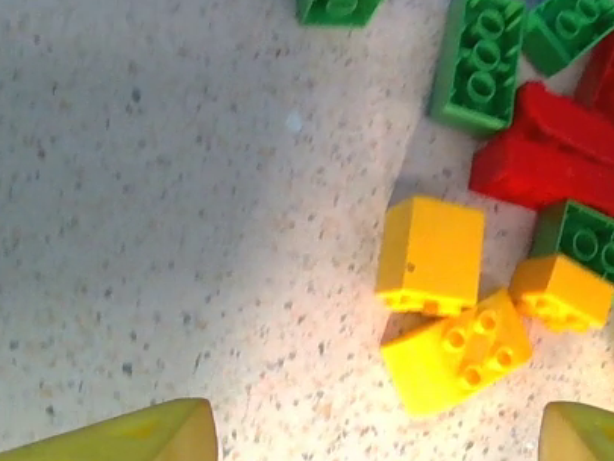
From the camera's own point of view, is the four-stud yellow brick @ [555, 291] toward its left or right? right
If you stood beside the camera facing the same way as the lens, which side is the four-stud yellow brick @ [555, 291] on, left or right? right
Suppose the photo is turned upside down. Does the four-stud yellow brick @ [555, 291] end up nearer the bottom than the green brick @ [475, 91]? no
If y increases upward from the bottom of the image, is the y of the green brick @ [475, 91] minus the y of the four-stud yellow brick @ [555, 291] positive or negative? positive
